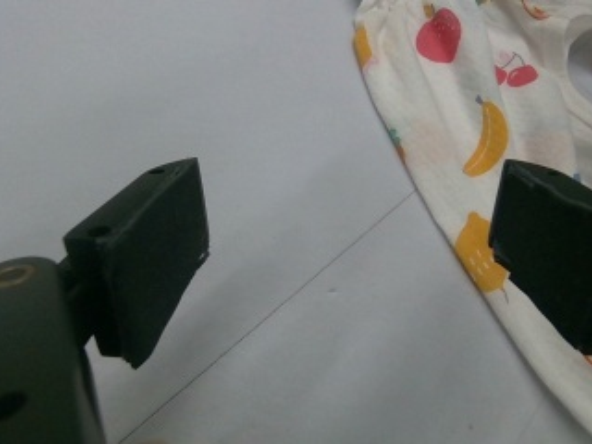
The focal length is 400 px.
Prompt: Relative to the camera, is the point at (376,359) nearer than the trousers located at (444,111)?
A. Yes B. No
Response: A

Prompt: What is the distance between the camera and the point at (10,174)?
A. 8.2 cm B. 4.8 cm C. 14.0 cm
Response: C

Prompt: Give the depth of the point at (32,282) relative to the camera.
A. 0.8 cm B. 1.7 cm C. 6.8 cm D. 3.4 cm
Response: C

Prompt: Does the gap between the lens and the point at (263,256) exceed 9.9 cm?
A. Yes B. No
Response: A

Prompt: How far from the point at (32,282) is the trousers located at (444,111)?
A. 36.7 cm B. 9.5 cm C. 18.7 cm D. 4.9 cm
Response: C

